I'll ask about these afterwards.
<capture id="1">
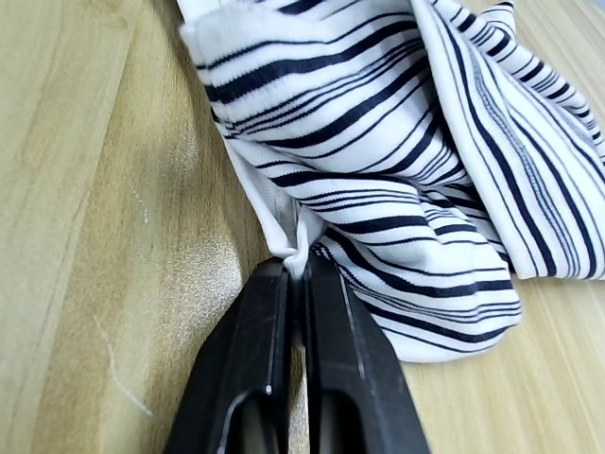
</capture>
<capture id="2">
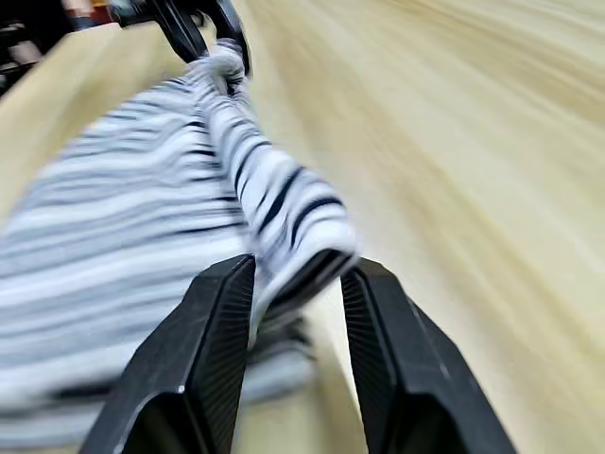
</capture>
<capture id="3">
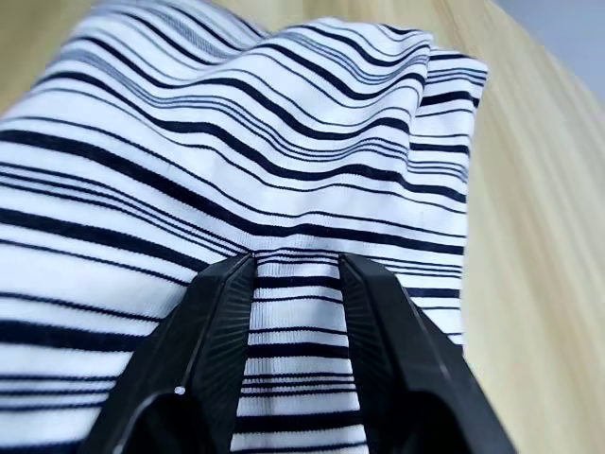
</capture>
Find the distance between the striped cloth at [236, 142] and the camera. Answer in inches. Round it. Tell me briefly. The depth of the striped cloth at [236, 142] is 4 in.
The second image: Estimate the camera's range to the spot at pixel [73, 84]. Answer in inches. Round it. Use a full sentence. The z-distance from the camera to the spot at pixel [73, 84] is 13 in.
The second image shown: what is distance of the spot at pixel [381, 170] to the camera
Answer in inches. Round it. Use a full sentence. The distance between the lens and the spot at pixel [381, 170] is 7 in.
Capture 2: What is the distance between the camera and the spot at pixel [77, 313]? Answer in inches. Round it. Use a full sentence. The photo places the spot at pixel [77, 313] at a depth of 5 in.
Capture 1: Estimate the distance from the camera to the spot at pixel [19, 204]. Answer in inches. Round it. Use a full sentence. The spot at pixel [19, 204] is at a depth of 3 in.
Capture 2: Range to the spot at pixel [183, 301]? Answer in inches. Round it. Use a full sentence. The camera depth at the spot at pixel [183, 301] is 3 in.
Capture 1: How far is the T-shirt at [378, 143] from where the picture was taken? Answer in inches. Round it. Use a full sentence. The distance between the lens and the T-shirt at [378, 143] is 3 in.
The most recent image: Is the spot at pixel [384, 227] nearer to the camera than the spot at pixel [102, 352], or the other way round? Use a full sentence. Looking at the spot at pixel [102, 352] and the spot at pixel [384, 227], what sits nearer the lens is the spot at pixel [102, 352].
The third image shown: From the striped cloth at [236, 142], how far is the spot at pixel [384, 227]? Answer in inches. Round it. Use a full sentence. In the real scene, the striped cloth at [236, 142] and the spot at pixel [384, 227] are separated by 3 in, point to point.
